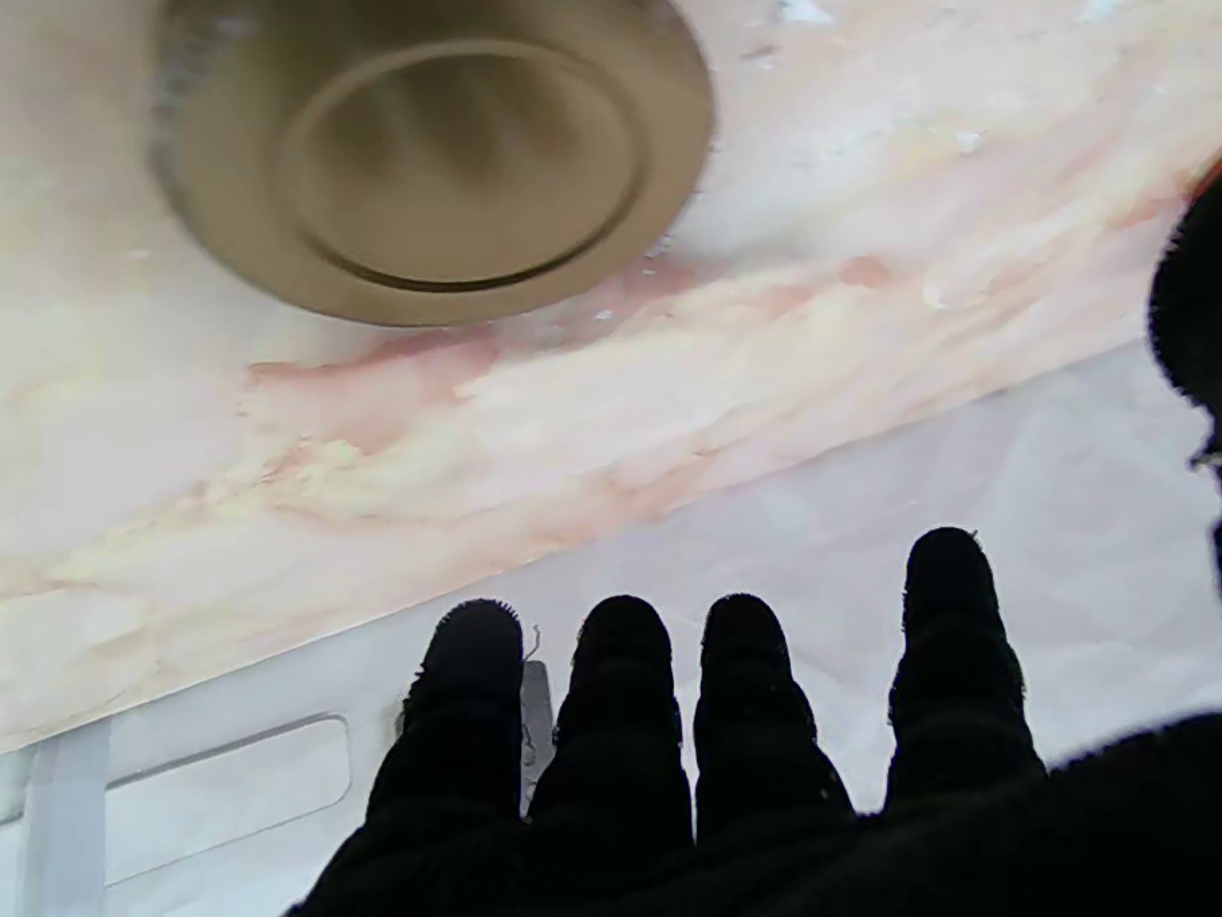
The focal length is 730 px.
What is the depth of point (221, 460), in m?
0.21
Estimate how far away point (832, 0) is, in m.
0.14
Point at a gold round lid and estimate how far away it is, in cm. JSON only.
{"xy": [430, 150], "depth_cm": 11.7}
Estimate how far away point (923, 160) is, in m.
0.21
